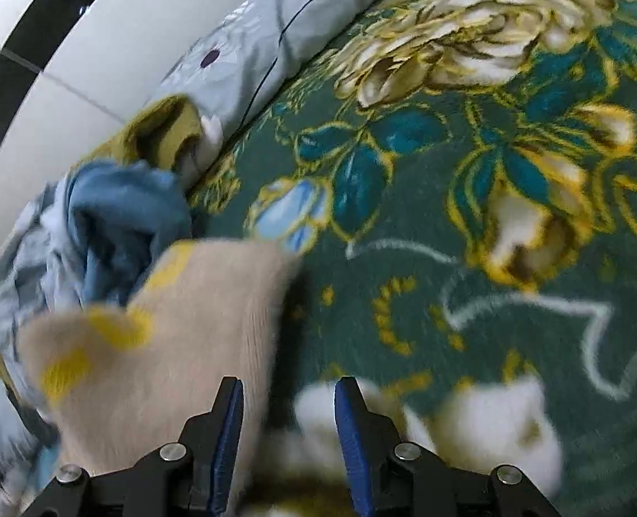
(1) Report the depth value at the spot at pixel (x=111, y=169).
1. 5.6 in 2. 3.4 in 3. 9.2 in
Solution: 3
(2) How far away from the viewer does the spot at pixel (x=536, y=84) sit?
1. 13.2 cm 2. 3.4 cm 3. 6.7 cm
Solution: 1
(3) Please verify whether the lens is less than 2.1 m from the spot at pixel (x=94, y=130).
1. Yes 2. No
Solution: 1
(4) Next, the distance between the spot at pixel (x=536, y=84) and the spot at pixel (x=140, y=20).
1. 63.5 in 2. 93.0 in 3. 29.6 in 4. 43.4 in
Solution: 1
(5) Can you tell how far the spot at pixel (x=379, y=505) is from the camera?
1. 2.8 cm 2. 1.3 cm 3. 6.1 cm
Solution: 3
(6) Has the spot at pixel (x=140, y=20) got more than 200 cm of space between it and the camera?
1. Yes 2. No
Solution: 2
